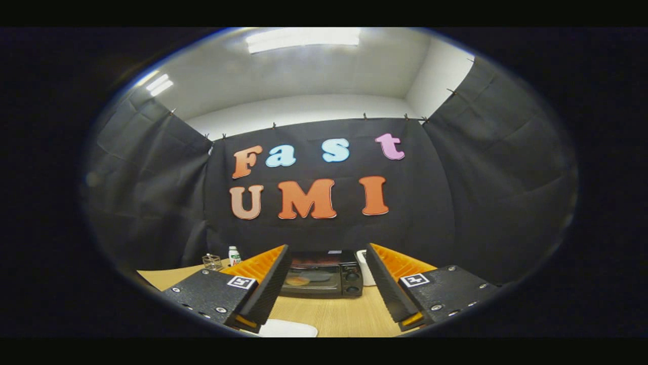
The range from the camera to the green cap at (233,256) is 64.4 cm.
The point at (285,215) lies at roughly 101.2 cm from the camera.
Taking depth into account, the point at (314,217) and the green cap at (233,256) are 54.1 cm apart.
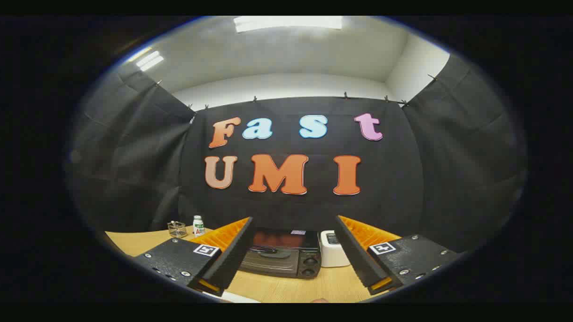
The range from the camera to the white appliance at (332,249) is 40.9 cm.
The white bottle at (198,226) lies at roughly 60.7 cm from the camera.
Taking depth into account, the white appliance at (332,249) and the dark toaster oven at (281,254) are 17.6 cm apart.
